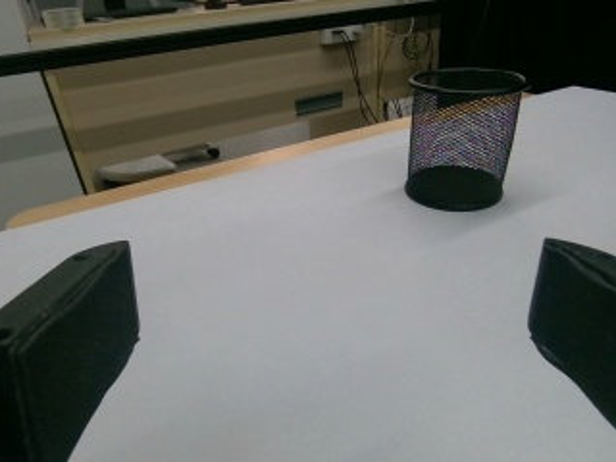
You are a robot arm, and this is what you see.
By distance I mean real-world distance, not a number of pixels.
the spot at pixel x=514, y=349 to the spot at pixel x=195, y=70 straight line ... 54in
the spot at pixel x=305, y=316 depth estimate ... 10in
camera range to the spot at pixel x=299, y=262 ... 12in
